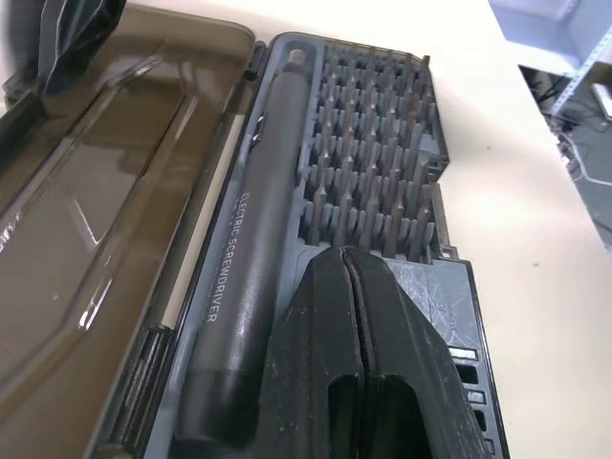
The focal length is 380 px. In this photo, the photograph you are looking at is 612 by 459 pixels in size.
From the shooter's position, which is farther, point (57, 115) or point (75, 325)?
point (57, 115)

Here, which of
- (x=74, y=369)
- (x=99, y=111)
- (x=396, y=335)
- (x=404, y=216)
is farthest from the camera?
(x=99, y=111)

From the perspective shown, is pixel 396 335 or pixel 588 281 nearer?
pixel 396 335

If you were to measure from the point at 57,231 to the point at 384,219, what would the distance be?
0.101 metres

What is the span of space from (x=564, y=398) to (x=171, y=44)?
0.212 metres

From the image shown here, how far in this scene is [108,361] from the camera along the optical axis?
94 millimetres

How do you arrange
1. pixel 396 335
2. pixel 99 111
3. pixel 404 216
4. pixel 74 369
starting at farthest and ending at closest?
pixel 99 111, pixel 404 216, pixel 74 369, pixel 396 335

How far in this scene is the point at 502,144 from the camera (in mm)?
181

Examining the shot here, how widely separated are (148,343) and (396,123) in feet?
0.390

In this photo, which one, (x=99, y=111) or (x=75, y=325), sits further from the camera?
(x=99, y=111)

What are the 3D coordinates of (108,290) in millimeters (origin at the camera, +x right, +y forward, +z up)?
(-56, 106, -17)

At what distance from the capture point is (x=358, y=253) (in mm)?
90

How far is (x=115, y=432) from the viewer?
0.082 metres

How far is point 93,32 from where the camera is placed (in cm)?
14.8

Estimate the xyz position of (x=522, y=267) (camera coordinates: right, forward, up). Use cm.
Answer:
(7.9, 13.7, -1.3)

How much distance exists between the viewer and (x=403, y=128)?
0.151m

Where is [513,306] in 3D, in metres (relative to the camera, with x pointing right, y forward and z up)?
(0.070, 0.126, -0.026)

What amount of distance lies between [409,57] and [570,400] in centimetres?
15.8

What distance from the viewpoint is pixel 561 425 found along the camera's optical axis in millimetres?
105

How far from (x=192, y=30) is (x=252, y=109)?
0.264 ft

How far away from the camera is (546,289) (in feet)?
0.436

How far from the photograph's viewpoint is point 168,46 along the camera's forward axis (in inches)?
7.10

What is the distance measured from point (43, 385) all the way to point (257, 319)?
5.6cm
